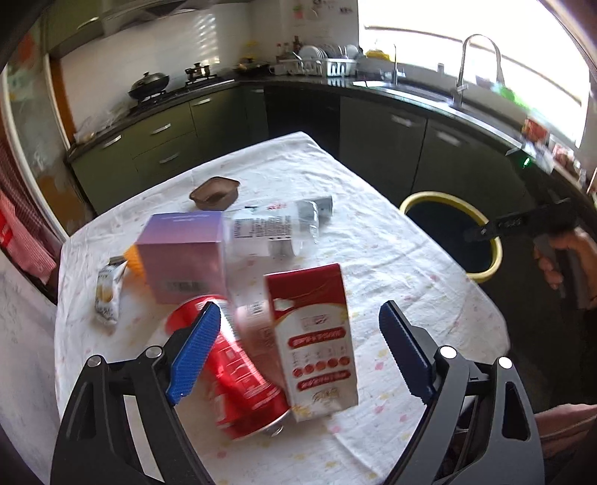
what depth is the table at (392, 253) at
0.272 meters

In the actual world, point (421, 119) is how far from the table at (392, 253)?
0.633 meters

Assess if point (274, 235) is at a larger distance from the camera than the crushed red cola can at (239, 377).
yes

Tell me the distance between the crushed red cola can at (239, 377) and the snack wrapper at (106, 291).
0.224 meters

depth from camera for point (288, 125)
1.191 meters

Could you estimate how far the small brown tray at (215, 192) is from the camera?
0.341 meters

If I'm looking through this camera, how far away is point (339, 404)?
0.139 meters

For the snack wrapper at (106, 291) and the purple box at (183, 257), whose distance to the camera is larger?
the snack wrapper

